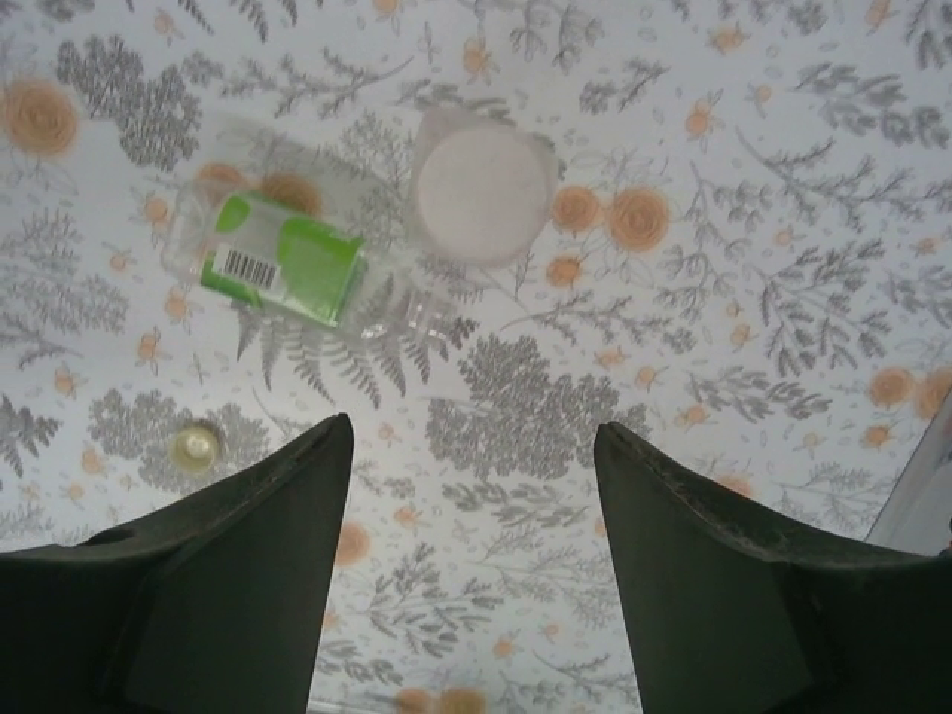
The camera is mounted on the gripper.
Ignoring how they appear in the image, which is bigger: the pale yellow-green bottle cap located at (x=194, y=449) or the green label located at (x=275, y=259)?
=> The green label
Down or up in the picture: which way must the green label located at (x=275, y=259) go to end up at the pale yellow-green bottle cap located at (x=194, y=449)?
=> Down
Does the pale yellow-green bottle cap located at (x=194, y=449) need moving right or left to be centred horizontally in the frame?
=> Right
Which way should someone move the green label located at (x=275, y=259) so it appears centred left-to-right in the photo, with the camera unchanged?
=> Right
